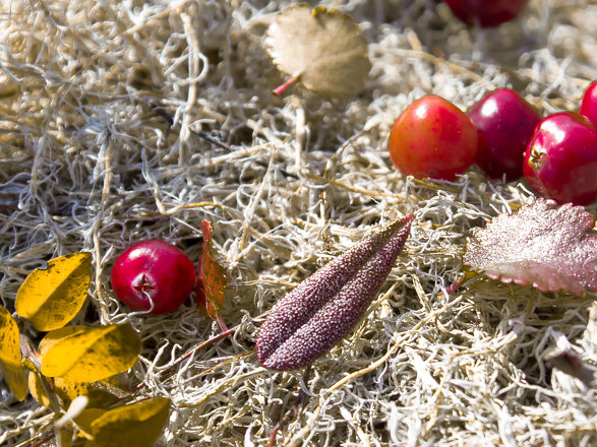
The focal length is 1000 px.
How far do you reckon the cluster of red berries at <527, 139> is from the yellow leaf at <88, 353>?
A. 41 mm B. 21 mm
A
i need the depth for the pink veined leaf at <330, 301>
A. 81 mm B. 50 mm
A
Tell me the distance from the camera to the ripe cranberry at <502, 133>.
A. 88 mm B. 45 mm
A
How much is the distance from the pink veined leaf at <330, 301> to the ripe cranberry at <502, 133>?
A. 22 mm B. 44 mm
A
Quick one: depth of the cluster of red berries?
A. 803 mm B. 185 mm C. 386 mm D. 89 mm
D
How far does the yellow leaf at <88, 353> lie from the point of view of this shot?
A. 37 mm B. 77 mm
B
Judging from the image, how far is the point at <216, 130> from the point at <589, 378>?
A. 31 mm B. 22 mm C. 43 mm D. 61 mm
C
